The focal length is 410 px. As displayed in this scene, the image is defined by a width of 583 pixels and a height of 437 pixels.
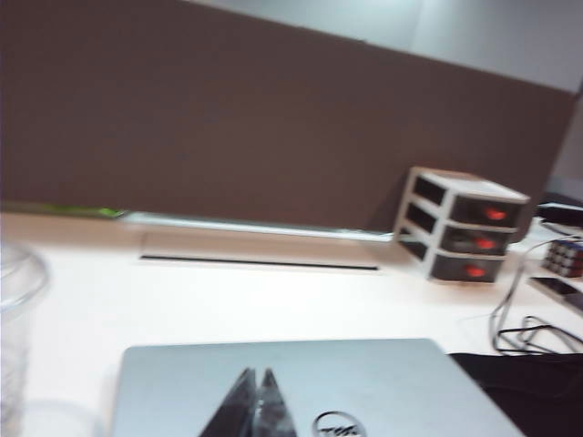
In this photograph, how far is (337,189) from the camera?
2.386 feet

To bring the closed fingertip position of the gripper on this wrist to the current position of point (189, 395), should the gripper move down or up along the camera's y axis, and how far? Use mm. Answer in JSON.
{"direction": "down", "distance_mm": 98}

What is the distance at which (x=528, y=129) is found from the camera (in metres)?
0.797

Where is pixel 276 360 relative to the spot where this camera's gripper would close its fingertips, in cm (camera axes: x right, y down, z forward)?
(-1.2, 9.2, 28.6)

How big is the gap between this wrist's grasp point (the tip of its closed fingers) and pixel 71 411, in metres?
0.292

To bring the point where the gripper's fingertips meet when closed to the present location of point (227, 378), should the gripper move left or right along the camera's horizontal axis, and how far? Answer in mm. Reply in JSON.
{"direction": "left", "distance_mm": 51}

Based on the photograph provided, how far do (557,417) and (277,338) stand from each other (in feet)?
0.948

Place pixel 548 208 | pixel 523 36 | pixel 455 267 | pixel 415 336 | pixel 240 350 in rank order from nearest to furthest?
pixel 240 350 < pixel 415 336 < pixel 455 267 < pixel 548 208 < pixel 523 36

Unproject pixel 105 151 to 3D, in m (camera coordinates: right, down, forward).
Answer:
(-0.272, -0.095, 0.583)

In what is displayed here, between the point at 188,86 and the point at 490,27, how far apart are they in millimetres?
1456

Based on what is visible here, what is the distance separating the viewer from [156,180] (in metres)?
0.621

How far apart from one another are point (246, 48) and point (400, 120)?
28.6 cm

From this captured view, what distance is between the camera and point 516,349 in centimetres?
52.9

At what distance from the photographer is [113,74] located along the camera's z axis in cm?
54.9

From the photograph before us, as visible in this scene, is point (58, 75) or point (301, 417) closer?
point (301, 417)

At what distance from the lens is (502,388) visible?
1.427 ft

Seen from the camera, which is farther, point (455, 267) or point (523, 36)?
point (523, 36)

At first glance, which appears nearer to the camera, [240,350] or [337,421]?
[337,421]

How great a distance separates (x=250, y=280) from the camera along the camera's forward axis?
1.886 ft

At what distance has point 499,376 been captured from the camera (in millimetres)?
456

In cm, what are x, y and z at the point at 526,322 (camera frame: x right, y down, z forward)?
(33.0, 15.0, 60.6)

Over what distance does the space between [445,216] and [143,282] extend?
1.473ft

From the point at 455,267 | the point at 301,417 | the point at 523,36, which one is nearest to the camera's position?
the point at 301,417

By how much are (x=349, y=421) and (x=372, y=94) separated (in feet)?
1.677

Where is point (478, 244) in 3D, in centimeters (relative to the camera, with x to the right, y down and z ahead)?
(29.0, 4.0, 67.1)

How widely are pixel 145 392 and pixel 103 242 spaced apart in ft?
1.148

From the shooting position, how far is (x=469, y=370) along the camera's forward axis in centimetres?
45.4
